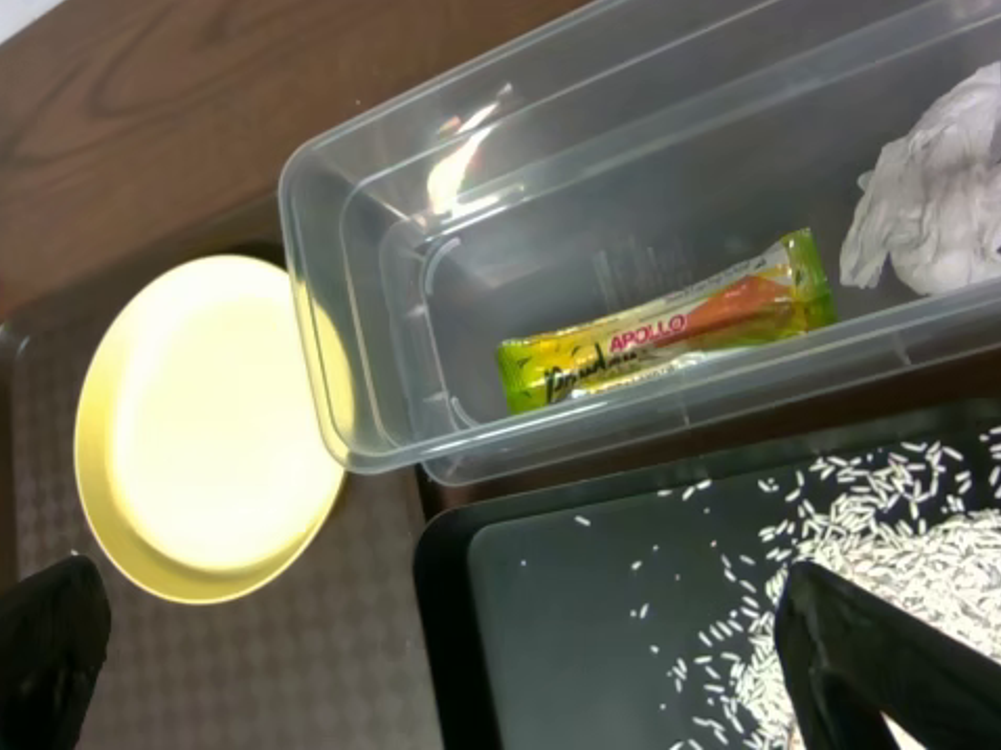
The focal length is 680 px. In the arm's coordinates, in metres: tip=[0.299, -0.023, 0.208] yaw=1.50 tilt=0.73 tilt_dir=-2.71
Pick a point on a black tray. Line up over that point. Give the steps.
Black tray: pixel (553, 679)
Spot straight below the gripper: (632, 543)
Offset right in the image ≈ -0.036 m
Offset up in the image ≈ -0.059 m
Image right, in the arm's axes = (cos(yaw), sin(yaw)) = (cos(1.50), sin(1.50)) = (0.071, 0.997)
Image up, in the arm's axes = (-sin(yaw), cos(yaw)) = (-0.997, 0.071)
Move = offset right · image right + offset up · image up = -0.036 · (0.071, 0.997) + (-0.059) · (-0.997, 0.071) = (0.056, -0.040) m
Target = tip + move = (0.299, -0.023) + (0.056, -0.040) = (0.355, -0.063) m
Distance to move = √(0.056² + (-0.040)²) = 0.069 m
Lined up to begin with (within 0.02 m)? 0.069 ≥ 0.02, so no
